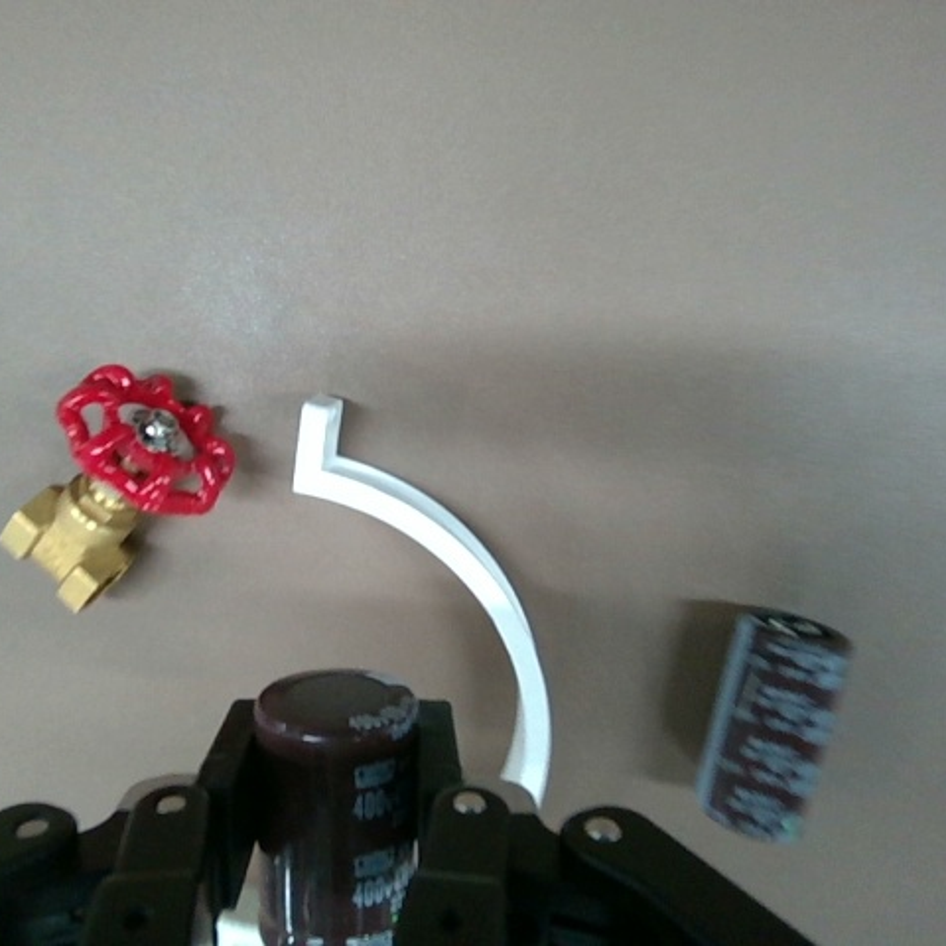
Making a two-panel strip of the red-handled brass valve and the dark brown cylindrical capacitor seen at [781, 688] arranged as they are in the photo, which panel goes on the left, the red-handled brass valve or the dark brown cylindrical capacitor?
The red-handled brass valve.
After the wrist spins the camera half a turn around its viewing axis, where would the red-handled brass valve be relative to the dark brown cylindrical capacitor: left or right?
Right.
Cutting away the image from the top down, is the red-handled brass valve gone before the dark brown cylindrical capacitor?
Yes.
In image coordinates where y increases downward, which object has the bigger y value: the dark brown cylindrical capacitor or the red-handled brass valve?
The dark brown cylindrical capacitor.
